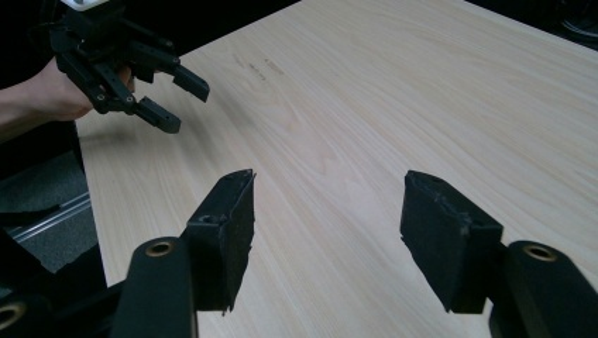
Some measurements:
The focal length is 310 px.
Let me know the depth of point column 109, row 35. Give it in cm. Tell me briefly.
Close to 29.7 centimetres.
Taking depth into account, what's the distance between point column 576, row 75 and point column 109, row 35? Give it in cm. Tell me briefly.
I get 50.7 centimetres.
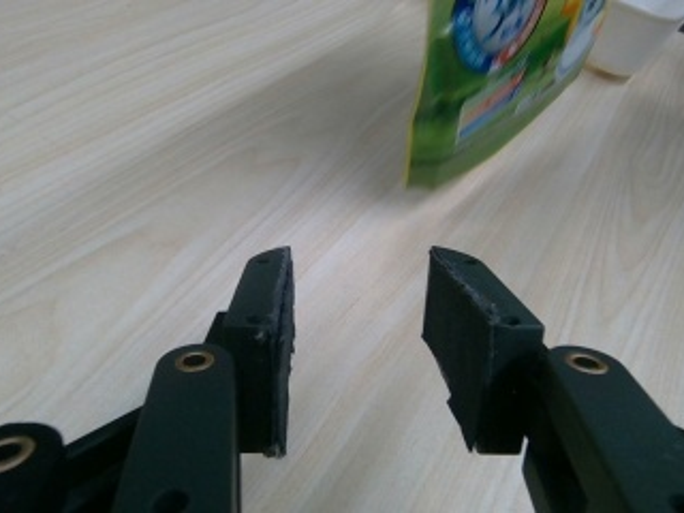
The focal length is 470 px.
Let me know the depth of point column 638, row 340. Give it in cm. Tell me briefly.
Close to 21.4 centimetres.
Taking depth into account, what's the distance between point column 443, row 56 and point column 529, row 392? Give it in cm. Tell me briefly.
I get 13.9 centimetres.
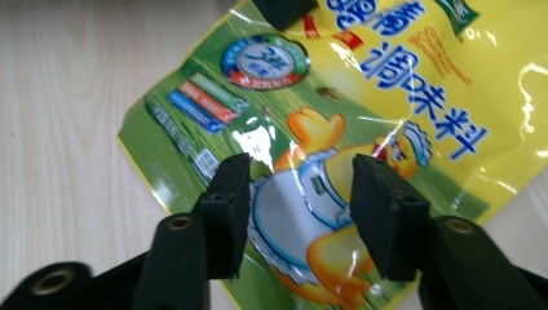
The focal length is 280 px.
Let me know the depth of point column 300, row 132. Give it in cm. Tell me briefly.
Close to 9.6 centimetres.
Taking depth into account, what's the distance between point column 319, row 93 and point column 463, row 29? Give it in cm. Tell me briefly.
I get 6.9 centimetres.
